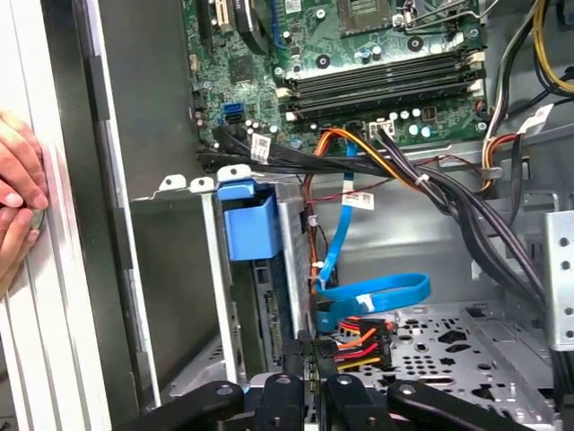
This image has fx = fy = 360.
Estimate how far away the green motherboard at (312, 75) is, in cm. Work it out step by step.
Real size ≈ 24.4 cm
Edge pixels: (190, 75), (484, 75)
Apparent size = 484 - 190 = 294 px
Depth = focal length * real size / apparent size = 360 * 24.4 / 294 = 29.9 cm
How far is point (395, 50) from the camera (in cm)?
29.0
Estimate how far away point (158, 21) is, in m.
0.274
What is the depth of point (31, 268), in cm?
40.0
